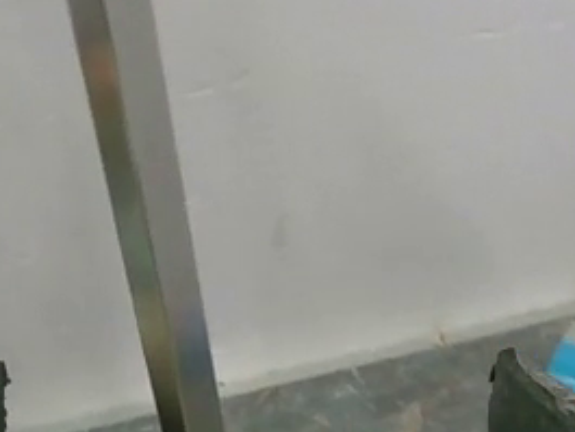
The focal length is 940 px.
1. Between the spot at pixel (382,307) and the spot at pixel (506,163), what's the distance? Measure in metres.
It's about 0.110 metres.
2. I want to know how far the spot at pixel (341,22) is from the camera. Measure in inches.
The depth is 18.5 inches.
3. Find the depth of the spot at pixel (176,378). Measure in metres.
I'd say 0.246 metres.
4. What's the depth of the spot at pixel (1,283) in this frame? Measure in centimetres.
48.9 centimetres or so.
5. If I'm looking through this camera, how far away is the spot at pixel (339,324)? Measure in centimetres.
Somewhere near 55.8 centimetres.
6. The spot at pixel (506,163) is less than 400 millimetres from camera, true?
No
